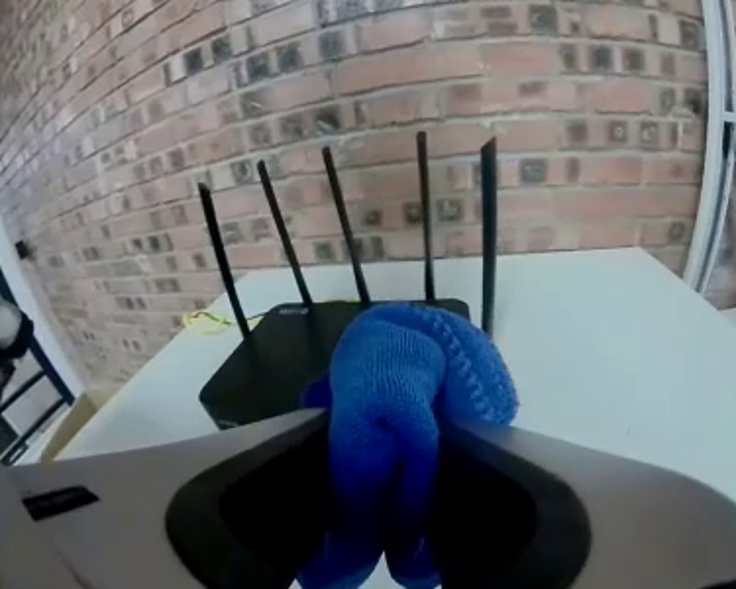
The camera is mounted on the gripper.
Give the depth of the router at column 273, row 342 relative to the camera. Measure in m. It's about 0.327 meters away.
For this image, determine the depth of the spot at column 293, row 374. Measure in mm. Estimated at 279 millimeters.
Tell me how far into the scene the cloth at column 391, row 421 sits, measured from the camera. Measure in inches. The cloth at column 391, row 421 sits about 3.1 inches away.
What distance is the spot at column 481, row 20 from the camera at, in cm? 32.7 centimeters or so.
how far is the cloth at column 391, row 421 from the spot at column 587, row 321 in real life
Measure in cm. About 36.0 centimeters, straight-line.
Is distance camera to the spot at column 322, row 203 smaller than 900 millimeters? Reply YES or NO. YES
